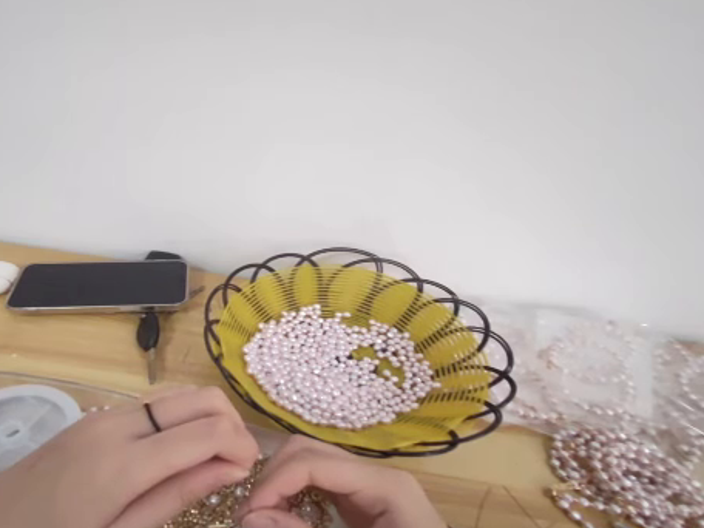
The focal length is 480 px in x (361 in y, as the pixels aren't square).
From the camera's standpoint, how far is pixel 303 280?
0.415m

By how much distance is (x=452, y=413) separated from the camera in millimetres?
343

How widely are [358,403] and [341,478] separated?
0.388 ft

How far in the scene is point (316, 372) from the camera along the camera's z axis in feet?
1.161

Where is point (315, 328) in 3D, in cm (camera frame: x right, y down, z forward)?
(-3.2, 7.0, 39.5)

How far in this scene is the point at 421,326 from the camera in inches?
16.28

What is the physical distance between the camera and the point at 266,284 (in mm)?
390

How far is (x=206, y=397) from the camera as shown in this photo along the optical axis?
0.202 meters

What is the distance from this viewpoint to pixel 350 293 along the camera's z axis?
42.6 cm

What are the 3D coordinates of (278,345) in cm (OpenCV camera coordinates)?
(-5.7, 8.4, 36.7)

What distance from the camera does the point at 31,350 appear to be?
1.059 feet

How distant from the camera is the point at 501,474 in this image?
35.0 cm

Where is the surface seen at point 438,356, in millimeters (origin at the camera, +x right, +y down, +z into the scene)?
(62, 95, 395)
